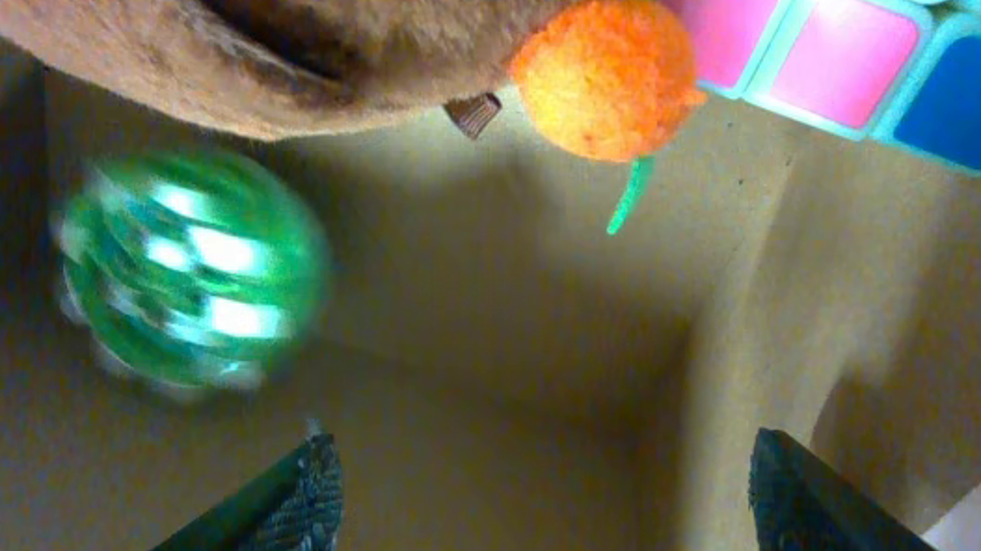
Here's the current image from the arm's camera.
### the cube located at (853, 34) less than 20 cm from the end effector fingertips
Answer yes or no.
Yes.

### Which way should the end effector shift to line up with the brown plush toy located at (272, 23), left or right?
Left.

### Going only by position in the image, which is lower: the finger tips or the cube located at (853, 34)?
The finger tips.

